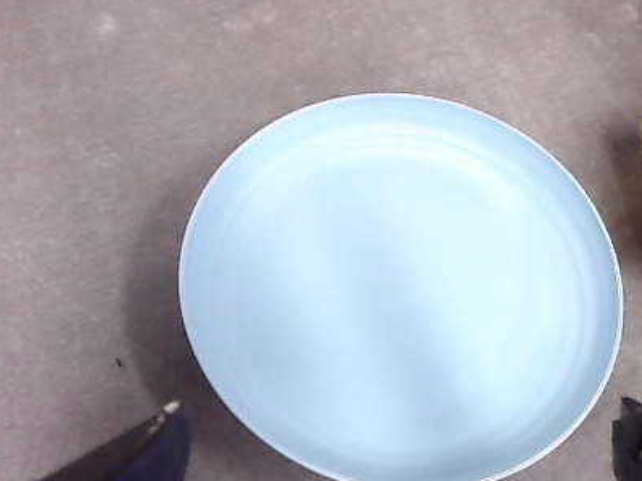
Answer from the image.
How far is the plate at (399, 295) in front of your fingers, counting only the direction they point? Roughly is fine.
21 centimeters
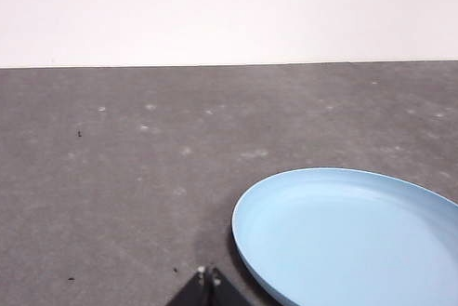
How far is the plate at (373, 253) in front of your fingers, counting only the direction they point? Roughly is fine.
18 centimeters
